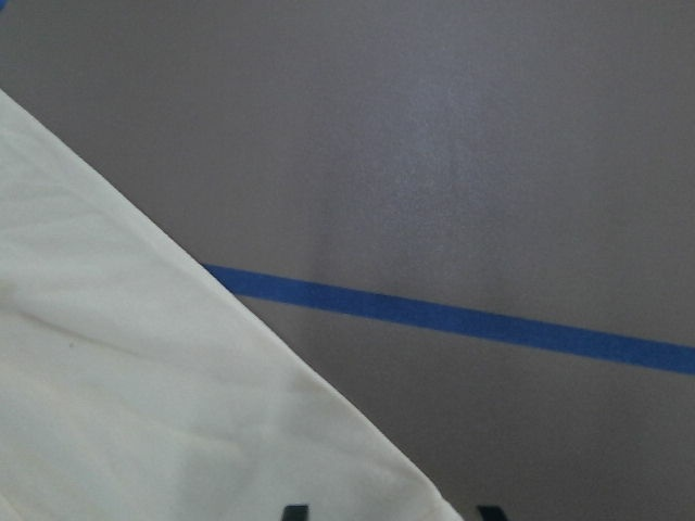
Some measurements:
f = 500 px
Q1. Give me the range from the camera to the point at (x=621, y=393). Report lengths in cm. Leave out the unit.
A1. 17.4

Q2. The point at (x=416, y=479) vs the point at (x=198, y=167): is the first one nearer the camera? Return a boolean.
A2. True

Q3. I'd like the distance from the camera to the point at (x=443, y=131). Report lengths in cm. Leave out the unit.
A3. 21.5

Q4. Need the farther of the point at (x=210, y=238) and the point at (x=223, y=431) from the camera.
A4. point at (x=210, y=238)

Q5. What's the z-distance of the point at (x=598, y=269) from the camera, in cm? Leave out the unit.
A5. 19.0

